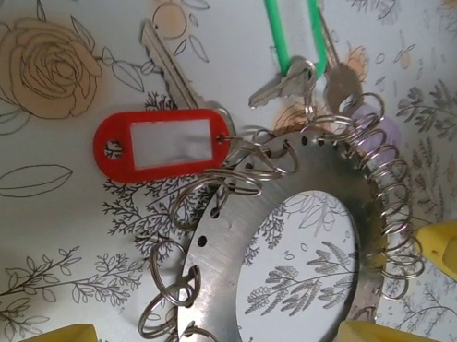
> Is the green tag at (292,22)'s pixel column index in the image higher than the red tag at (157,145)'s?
yes
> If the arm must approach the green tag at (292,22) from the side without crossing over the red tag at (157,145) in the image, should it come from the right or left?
right
